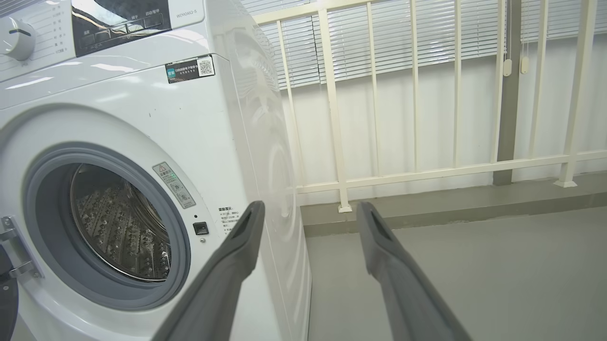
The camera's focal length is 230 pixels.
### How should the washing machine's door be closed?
Swing it shut on its hinge and push gently until it latches.

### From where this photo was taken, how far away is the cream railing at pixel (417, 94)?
Somewhere near 112.1 centimetres.

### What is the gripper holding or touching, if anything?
Nothing

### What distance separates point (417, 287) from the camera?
About 6.8 centimetres from the camera.

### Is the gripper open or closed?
Open

